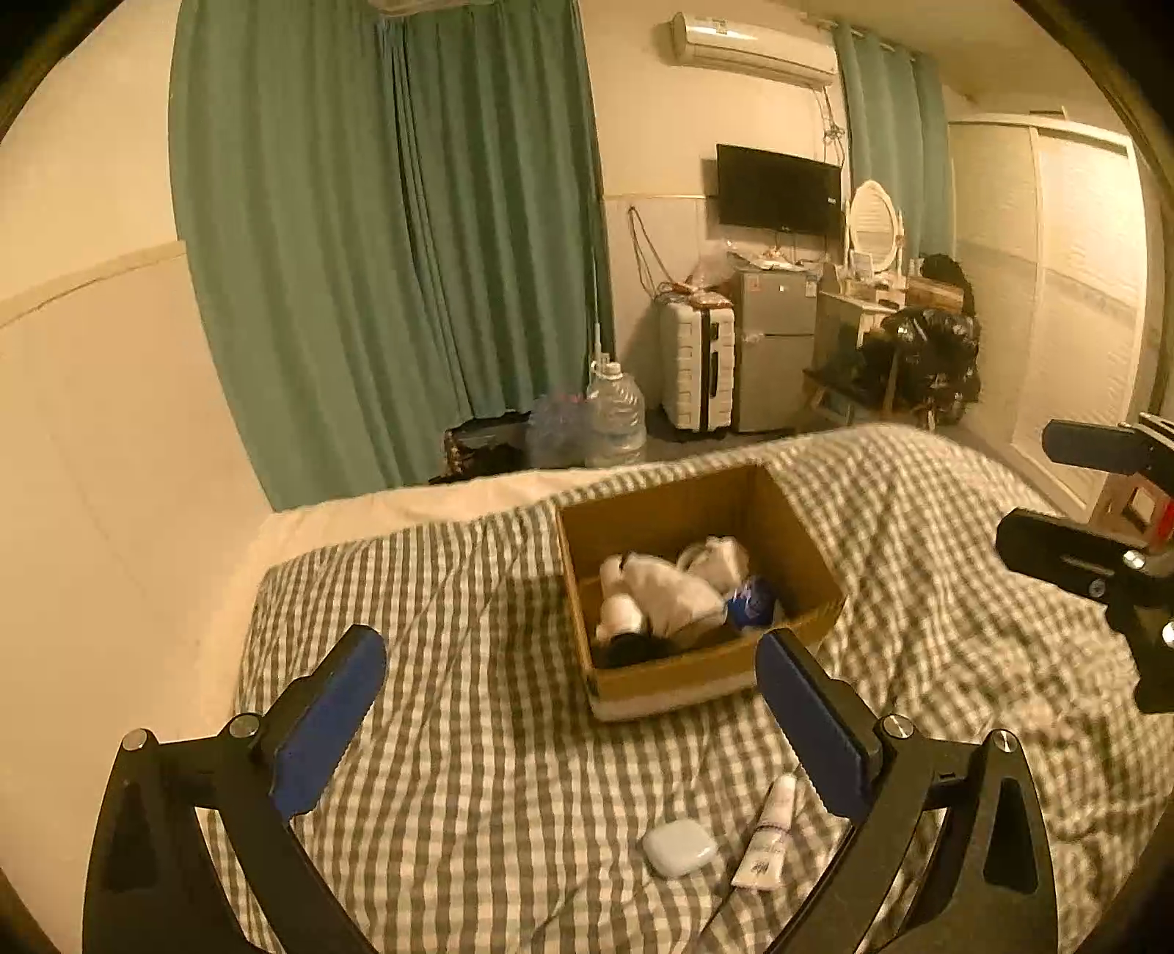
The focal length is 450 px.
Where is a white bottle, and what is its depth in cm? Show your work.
Pixel: (617, 435)
Edge pixels: (588, 414), (644, 414)
Size in pixels = 644 - 588 = 56 px
True size ~ 21.3 cm
Distance = focal length * true size / size in pixels = 450 * 21.3 / 56 = 171.2 cm
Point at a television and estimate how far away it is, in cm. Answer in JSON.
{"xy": [764, 190], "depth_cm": 164.8}
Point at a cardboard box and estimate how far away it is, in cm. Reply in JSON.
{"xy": [739, 501], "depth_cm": 46.3}
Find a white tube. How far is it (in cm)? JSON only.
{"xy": [760, 869], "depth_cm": 22.0}
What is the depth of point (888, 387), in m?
1.27
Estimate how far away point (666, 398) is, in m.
2.00
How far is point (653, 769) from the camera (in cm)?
33.0
